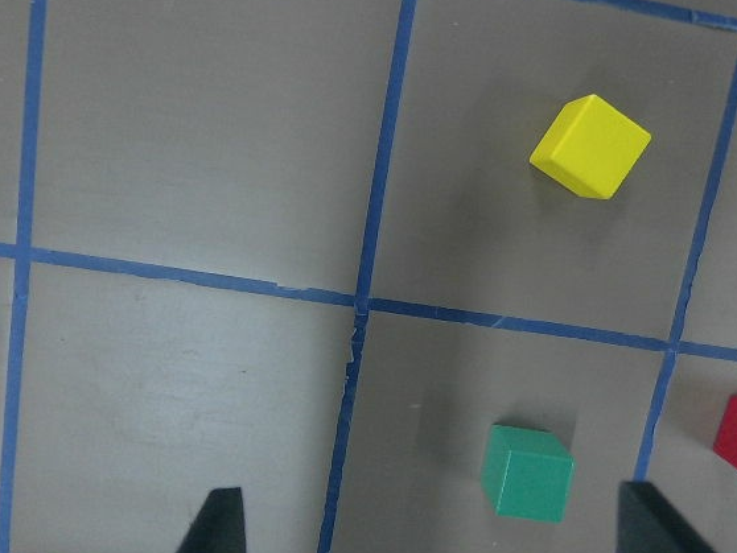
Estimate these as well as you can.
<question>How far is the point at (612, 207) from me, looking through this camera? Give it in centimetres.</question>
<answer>45 centimetres</answer>
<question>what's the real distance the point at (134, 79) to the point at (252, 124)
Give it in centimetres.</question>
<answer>8 centimetres</answer>
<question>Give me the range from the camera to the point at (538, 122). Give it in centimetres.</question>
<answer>44 centimetres</answer>
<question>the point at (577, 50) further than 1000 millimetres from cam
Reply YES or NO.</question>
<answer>NO</answer>
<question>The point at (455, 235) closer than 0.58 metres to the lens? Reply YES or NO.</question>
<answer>YES</answer>
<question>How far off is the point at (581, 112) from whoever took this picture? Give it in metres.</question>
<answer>0.39 metres</answer>
